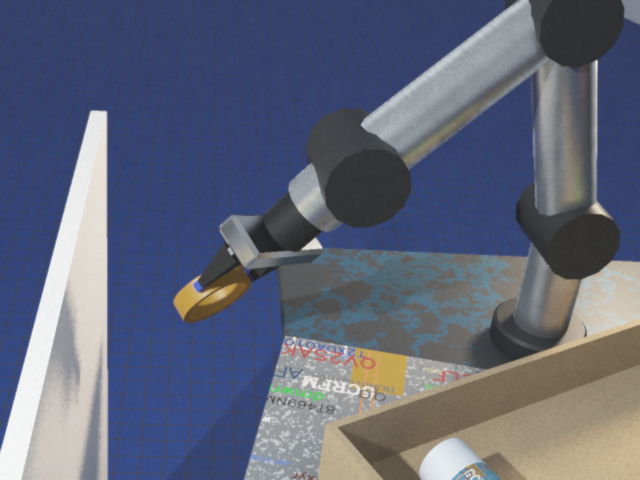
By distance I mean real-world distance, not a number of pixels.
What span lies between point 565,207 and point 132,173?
81.56 inches

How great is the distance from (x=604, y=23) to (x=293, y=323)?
1.763 feet

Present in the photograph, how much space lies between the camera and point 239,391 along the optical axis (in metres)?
2.23

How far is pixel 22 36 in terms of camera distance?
3.93 m

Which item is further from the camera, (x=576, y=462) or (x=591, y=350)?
(x=591, y=350)

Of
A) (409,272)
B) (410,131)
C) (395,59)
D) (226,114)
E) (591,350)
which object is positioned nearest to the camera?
(410,131)

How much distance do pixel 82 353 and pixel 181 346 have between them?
117.5cm

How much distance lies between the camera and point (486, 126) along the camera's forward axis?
3.65m

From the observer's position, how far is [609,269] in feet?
4.95

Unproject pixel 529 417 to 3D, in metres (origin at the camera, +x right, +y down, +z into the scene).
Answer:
(0.247, 0.209, 1.183)

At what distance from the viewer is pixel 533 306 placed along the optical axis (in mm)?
1261

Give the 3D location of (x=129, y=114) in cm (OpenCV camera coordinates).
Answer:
(-64.8, -42.7, 341.5)

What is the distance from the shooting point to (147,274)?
259.3 cm

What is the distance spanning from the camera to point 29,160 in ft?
10.03

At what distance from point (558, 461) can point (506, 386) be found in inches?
3.94

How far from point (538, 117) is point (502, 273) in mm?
383

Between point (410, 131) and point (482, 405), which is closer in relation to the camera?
point (410, 131)

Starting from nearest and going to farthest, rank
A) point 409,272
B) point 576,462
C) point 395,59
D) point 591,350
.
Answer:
point 576,462
point 591,350
point 409,272
point 395,59

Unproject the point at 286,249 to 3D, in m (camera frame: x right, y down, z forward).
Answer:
(-0.037, 0.011, 1.111)

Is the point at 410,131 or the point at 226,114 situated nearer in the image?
the point at 410,131

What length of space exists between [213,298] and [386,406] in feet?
0.90

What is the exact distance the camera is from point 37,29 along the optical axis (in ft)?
13.15

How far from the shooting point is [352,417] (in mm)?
1040
